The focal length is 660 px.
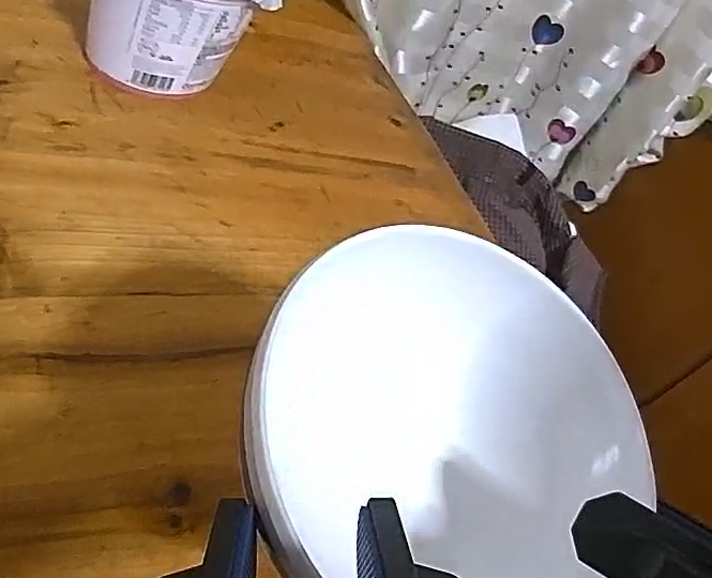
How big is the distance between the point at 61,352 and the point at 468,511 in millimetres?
170

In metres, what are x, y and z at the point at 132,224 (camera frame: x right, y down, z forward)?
(-0.107, -0.033, 0.304)

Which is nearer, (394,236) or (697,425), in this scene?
(394,236)

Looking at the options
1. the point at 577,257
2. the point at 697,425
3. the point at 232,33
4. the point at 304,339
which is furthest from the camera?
the point at 697,425

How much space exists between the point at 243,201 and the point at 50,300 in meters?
0.13

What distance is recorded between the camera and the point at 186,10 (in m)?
0.33

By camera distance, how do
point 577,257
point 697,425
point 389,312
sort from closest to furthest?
point 389,312, point 577,257, point 697,425

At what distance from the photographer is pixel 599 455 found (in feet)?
0.56

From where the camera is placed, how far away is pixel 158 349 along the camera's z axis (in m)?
0.27

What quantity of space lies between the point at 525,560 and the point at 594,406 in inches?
1.86

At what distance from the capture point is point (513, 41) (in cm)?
85.5

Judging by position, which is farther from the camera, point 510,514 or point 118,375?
point 118,375

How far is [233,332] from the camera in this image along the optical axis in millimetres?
294

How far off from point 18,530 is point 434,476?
142 millimetres

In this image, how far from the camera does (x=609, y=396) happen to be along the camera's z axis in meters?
0.17

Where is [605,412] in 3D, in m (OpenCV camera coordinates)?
(0.070, 0.033, 0.173)

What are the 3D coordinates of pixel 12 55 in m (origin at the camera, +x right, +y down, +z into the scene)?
(-0.202, -0.147, 0.341)

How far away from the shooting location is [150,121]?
0.36 m

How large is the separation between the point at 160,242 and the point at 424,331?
0.18 m

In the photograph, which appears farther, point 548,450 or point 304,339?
point 548,450

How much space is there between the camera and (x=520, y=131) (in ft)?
3.14

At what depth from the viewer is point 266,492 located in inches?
4.48
